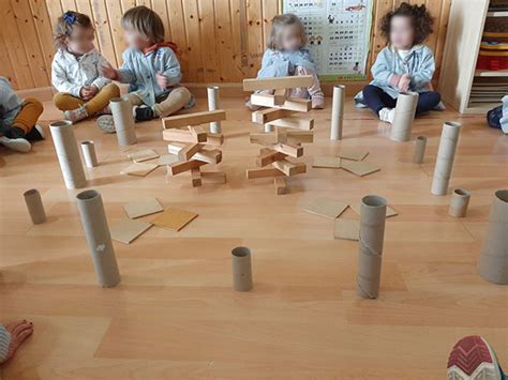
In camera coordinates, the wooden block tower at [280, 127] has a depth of 188 cm.
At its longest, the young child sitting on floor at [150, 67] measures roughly 50 cm.
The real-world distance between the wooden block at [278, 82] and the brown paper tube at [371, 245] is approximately 60 cm.
